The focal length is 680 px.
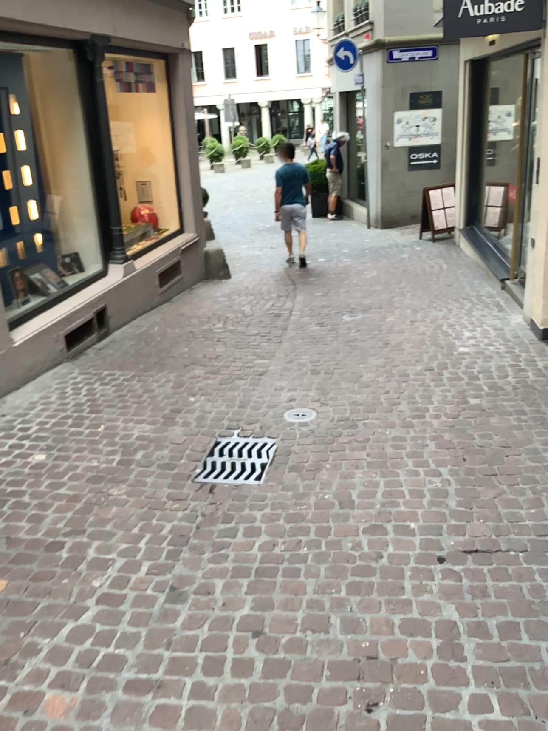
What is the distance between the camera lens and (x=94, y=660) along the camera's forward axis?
2285 mm

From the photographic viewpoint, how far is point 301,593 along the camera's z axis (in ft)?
8.40

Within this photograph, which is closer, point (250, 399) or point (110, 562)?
point (110, 562)

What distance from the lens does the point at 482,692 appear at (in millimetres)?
2040

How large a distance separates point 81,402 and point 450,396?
244 centimetres

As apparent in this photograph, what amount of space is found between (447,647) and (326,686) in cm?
42

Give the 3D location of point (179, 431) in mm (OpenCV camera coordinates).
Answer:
(-572, 400, 4166)

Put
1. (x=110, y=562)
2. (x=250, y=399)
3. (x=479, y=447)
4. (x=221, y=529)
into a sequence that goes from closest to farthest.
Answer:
(x=110, y=562) < (x=221, y=529) < (x=479, y=447) < (x=250, y=399)

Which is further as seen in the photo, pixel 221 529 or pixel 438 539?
pixel 221 529

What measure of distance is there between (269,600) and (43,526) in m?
1.18

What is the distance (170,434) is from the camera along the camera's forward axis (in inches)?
162

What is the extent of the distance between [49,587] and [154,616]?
0.48 meters

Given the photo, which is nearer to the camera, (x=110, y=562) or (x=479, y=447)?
(x=110, y=562)

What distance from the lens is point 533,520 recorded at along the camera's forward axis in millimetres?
2907

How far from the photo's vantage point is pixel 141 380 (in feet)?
16.4

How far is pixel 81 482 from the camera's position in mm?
3529

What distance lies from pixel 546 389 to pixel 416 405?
2.83 ft

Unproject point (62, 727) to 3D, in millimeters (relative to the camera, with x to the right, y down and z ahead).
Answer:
(-626, 1070, 2029)

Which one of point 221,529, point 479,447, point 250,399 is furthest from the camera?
point 250,399

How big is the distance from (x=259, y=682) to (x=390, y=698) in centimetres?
40

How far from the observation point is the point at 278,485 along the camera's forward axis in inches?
136

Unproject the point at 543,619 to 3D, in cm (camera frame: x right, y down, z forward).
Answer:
(91, 86, 232)

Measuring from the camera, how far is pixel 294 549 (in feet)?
9.38
